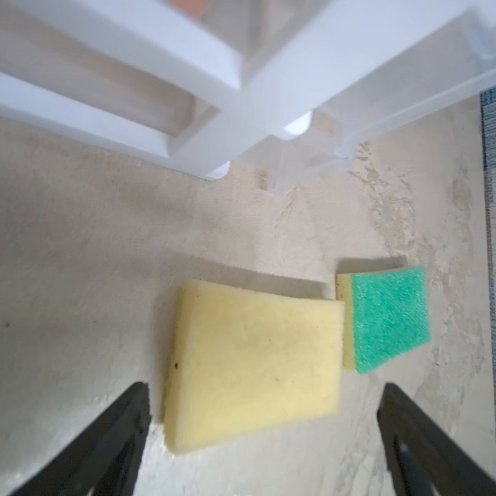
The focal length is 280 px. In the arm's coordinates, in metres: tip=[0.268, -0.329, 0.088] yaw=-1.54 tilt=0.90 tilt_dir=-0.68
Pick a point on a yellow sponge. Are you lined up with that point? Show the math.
Yellow sponge: at (253, 369)
Going straight down, the gripper lands at: (203, 367)
Offset right in the image ~ 0.029 m
Offset up in the image ~ -0.006 m
Image right, in the arm's axes = (cos(yaw), sin(yaw)) = (cos(-1.54), sin(-1.54)) = (0.031, -1.000)
Image up, in the arm's axes = (-sin(yaw), cos(yaw)) = (1.000, 0.031)
Move = offset right * image right + offset up * image up = 0.029 * (0.031, -1.000) + (-0.006) * (1.000, 0.031) = (-0.005, -0.029) m
Goal = tip + move = (0.268, -0.329) + (-0.005, -0.029) = (0.263, -0.358) m
Length of the move = sqrt((-0.005)**2 + (-0.029)**2) = 0.029 m
Lined up (within 0.02 m)? 0.029 >= 0.02, so no
